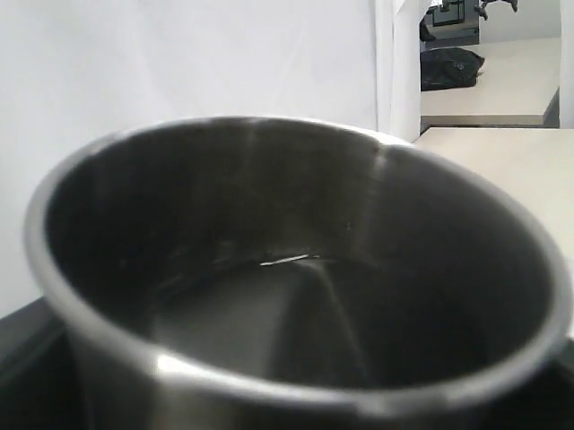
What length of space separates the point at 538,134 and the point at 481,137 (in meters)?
0.097

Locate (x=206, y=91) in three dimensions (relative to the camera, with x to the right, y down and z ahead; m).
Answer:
(-0.080, -0.105, 0.451)

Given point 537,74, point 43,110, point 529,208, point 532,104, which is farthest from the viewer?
point 537,74

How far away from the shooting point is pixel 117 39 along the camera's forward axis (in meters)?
0.365

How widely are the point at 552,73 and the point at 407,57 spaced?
2.348 ft

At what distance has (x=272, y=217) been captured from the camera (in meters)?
0.145

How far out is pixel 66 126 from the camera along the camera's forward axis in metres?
0.337

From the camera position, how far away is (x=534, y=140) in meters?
0.805

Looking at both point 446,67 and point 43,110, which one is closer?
point 43,110

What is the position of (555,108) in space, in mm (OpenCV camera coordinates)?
(601, -192, 992)

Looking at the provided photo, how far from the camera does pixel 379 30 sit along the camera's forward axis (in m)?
0.729

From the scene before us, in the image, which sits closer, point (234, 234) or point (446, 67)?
point (234, 234)

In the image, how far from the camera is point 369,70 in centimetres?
74.0

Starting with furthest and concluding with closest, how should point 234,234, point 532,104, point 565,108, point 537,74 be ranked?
1. point 537,74
2. point 532,104
3. point 565,108
4. point 234,234

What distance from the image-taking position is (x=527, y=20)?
6.151 ft

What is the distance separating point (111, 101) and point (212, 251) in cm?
27.0

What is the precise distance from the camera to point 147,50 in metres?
0.390

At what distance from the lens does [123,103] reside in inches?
14.71

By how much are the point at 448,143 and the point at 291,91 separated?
1.417ft

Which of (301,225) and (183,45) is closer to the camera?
(301,225)

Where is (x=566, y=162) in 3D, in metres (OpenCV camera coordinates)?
(0.434, -0.050, 0.688)

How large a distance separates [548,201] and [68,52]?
58.0 cm

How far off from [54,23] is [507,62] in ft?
5.146
